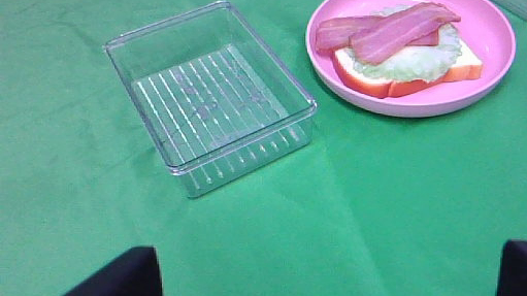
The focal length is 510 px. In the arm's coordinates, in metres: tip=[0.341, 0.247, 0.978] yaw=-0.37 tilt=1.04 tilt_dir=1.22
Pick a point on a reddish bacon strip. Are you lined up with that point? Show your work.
Reddish bacon strip: at (374, 43)
Spot straight below the gripper: below the picture
Offset right in the picture ≈ 0.045 m
Offset up in the picture ≈ 0.348 m
Picture right, in the arm's axes = (cos(yaw), sin(yaw)) = (cos(-0.37), sin(-0.37)) = (0.932, -0.362)
Picture up, in the arm's axes = (-sin(yaw), cos(yaw)) = (0.362, 0.932)
Move = offset right · picture right + offset up · picture up = 0.045 · (0.932, -0.362) + 0.348 · (0.362, 0.932) = (0.168, 0.308) m
New position = tip + move = (0.341, 0.247) + (0.168, 0.308) = (0.509, 0.555) m
Length of the move = √(0.168² + 0.308²) = 0.351 m
Lined up (within 0.02 m)? 0.351 ≥ 0.02, so no
